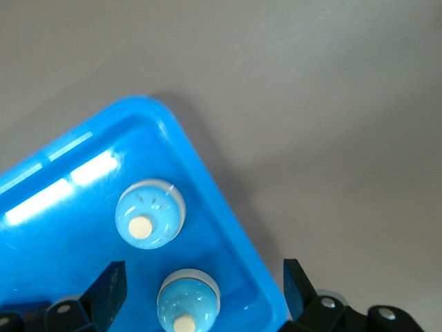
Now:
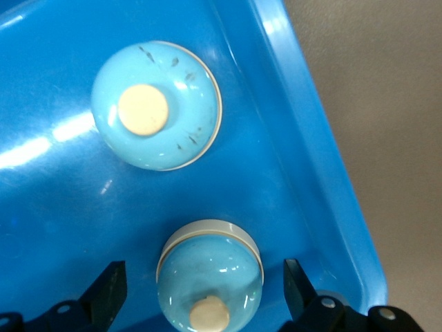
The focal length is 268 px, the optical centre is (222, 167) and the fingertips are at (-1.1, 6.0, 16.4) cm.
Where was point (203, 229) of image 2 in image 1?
[182, 275]
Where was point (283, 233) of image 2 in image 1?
[232, 273]
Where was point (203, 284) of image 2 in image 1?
[181, 308]
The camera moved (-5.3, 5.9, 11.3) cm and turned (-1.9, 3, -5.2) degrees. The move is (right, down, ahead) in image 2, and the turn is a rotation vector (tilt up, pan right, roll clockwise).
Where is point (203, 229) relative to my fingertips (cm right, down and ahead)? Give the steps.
In image 1: (182, 275)
Lens distortion: small
Corrected for the turn = (182, 275) rotated by (1.9, -3, 5.2) degrees = (159, 261)
Disparity in x = 159 - 203 = -44 px
Pixels from centre = 159 - 222 = -63 px
Depth = (focal length * move right - pixels from centre * move ahead) / disparity = (268 * (-5.3) - (-63) * 11.3) / (-44) = (-1420.4 - (-711.9)) / (-44) = -708.5 / (-44) = 16.1 cm
Right of the camera = (x - centre x) * depth / focal length = (203 - 222) * 16.1 / 268 = -1.1 cm
Down from the camera = (y - centre y) * depth / focal length = (229 - 167) * 16.1 / 268 = 3.7 cm
From the fingertips = (right, down, depth) - fingertips = (-1.1, 3.7, 16.1) - (-1.1, 6.0, 16.4) = (0.0, -2.3, -0.3) cm
Between the fingers? no
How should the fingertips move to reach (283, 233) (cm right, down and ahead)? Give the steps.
In image 1: (232, 273)
Lens distortion: small
Corrected for the turn = (232, 273) rotated by (1.9, -3, 5.2) degrees = (209, 263)
Disparity in x = 209 - 283 = -74 px
Pixels from centre = 209 - 222 = -13 px
Depth = (focal length * move right - pixels from centre * move ahead) / disparity = (268 * (-5.3) - (-13) * 11.3) / (-74) = (-1420.4 - (-146.9)) / (-74) = -1273.5 / (-74) = 17.2 cm
Right of the camera = (x - centre x) * depth / focal length = (283 - 222) * 17.2 / 268 = 3.9 cm
Down from the camera = (y - centre y) * depth / focal length = (233 - 167) * 17.2 / 268 = 4.2 cm
From the fingertips = (right, down, depth) - fingertips = (3.9, 4.2, 17.2) - (-1.1, 6.0, 16.4) = (5.0, -1.8, 0.8) cm
Between the fingers? no
